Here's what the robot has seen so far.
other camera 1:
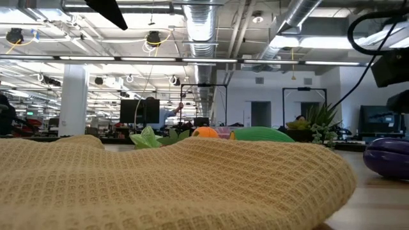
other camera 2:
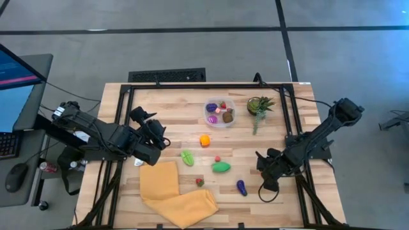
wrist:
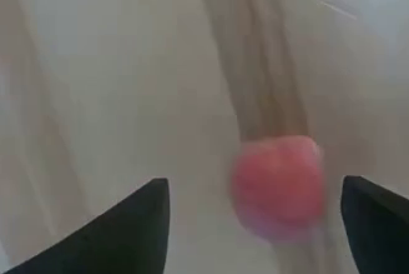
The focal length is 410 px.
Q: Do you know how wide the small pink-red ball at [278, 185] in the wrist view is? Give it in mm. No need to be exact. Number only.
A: 28
